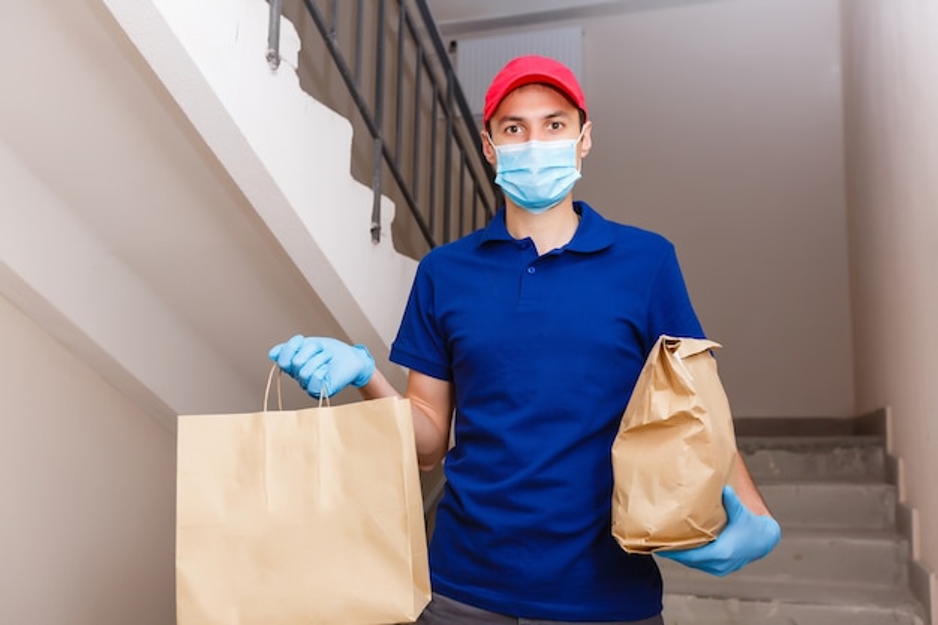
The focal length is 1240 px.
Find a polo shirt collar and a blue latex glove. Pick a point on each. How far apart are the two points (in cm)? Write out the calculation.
Polo shirt collar: pixel (580, 242), depth ≈ 208.5 cm
Blue latex glove: pixel (731, 541), depth ≈ 191.4 cm
Difference across the image ≈ 52.2 cm
Depth difference = 208.5 - 191.4 = 17.1 cm
Distance = √(difference across the image² + depth difference²) = √(52.2² + 17.1²) = 54.9 cm
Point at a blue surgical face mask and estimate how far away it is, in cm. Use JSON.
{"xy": [537, 171], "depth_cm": 216.9}
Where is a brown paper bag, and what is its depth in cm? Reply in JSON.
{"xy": [673, 451], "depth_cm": 186.7}
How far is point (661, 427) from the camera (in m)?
1.885
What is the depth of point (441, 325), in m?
2.135
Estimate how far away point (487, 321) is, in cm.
205.9
